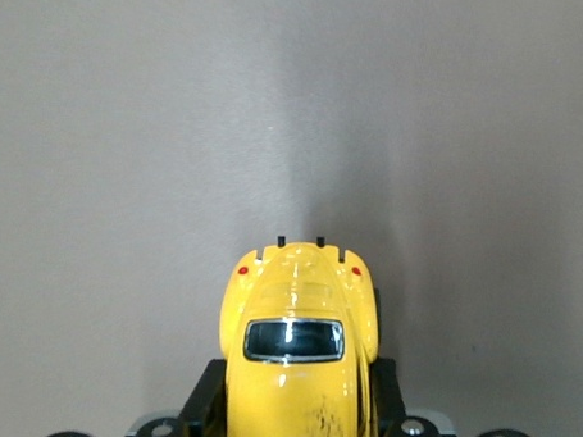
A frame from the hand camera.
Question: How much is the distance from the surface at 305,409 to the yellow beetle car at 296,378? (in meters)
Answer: 0.008 meters

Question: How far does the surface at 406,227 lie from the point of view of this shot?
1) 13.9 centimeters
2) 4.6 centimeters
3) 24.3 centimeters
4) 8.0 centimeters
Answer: 3

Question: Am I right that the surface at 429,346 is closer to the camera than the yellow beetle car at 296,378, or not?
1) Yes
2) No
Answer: 2

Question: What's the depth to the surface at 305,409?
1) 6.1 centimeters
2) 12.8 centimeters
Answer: 2

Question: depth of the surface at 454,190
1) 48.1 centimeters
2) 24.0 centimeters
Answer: 2

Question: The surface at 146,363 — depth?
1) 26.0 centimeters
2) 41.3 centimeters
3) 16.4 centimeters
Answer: 1

